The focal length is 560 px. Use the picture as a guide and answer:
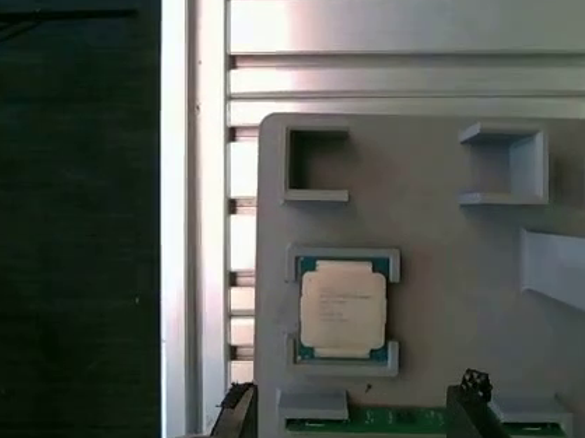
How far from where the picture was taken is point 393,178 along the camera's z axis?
11.61 inches

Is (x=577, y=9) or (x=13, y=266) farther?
(x=13, y=266)

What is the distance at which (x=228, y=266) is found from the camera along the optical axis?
0.310m

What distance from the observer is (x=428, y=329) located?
29.6 centimetres

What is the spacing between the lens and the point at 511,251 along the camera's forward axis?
29.2cm

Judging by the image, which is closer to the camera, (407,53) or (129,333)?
(407,53)

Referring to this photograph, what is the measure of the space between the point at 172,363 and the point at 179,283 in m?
0.044

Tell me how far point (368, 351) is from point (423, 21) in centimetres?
18.0

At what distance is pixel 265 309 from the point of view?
0.300 metres

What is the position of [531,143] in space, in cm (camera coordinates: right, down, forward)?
(11.5, -3.6, 26.0)

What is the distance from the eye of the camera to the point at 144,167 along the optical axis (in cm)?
116.3

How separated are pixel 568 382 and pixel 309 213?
16.5 cm

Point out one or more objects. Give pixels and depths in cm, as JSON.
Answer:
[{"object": "green board strip", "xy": [403, 419], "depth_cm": 28.4}]

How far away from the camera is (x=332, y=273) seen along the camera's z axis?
283 mm

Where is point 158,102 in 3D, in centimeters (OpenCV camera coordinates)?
(-27.8, -24.3, 115.7)

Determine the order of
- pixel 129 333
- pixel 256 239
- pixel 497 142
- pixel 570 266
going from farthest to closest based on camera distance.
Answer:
pixel 129 333 > pixel 256 239 > pixel 497 142 > pixel 570 266

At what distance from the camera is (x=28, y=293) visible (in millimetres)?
1185

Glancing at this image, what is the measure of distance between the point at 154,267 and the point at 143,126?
294 mm
